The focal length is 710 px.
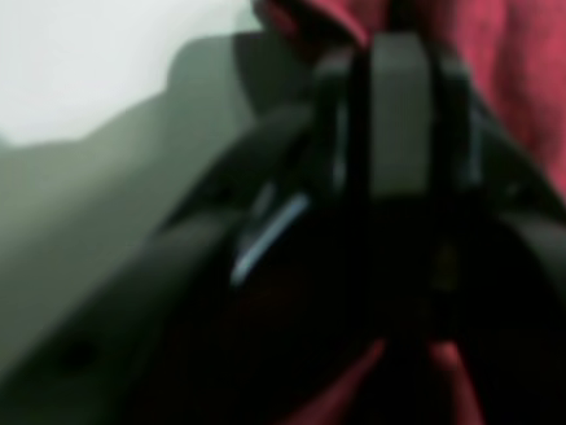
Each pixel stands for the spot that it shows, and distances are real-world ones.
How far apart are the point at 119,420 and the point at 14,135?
6.1 cm

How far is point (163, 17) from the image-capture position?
11.9 cm

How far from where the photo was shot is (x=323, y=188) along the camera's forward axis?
93 mm

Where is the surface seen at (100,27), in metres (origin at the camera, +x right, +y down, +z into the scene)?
(-0.029, -0.030, 0.115)

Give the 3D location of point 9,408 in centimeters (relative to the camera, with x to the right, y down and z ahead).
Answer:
(-2.2, 1.6, 6.3)

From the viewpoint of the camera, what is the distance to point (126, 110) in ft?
0.376

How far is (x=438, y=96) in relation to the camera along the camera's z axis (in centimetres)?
9.9

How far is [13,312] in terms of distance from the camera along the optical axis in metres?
0.105

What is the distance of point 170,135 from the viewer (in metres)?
0.116

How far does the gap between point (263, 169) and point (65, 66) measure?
41 millimetres

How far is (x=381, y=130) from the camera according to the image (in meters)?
0.097

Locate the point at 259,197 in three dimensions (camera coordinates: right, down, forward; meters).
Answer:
(-0.002, -0.002, 0.087)

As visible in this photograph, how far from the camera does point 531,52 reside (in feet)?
0.435

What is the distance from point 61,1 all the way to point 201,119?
2.8 cm

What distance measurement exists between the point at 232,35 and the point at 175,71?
1.2cm

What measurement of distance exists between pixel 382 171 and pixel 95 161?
4.5 cm

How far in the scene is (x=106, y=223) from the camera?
0.111m
